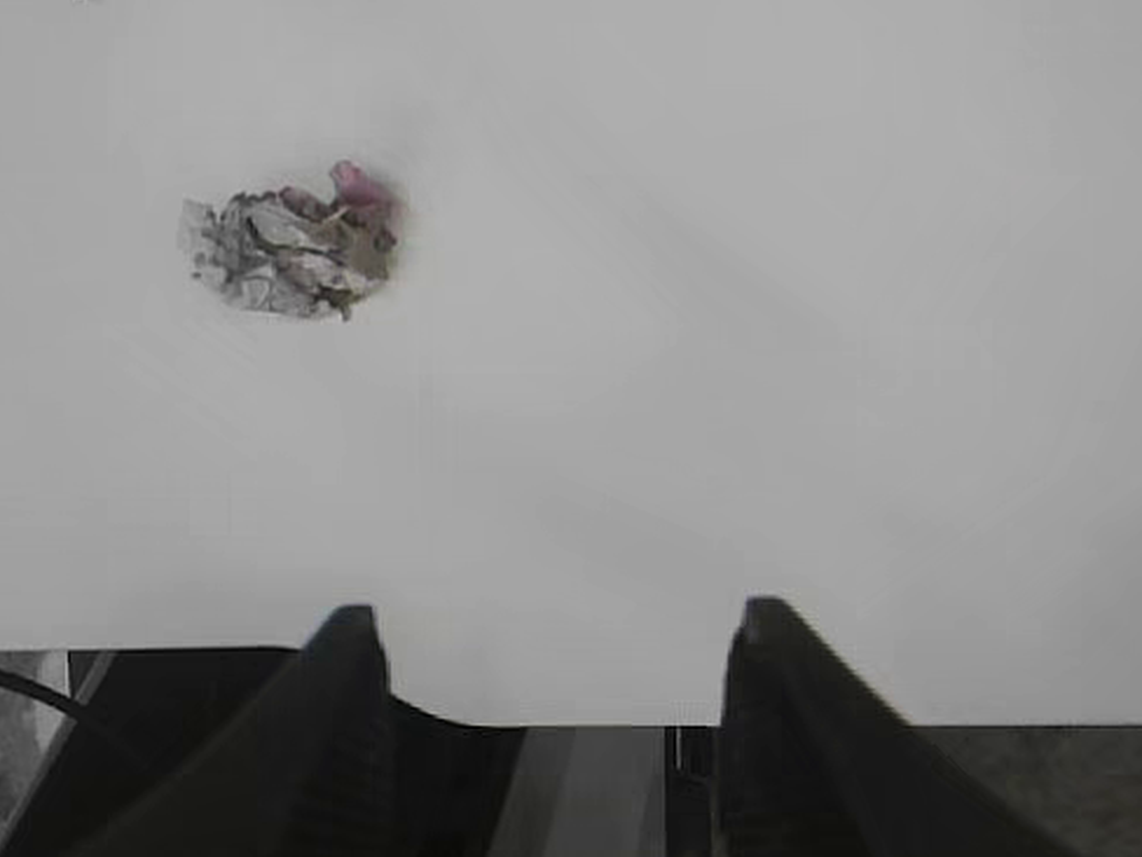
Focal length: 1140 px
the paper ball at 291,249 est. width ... 3.5 centimetres
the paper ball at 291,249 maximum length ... 5.3 centimetres
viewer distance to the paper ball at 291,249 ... 29.9 centimetres
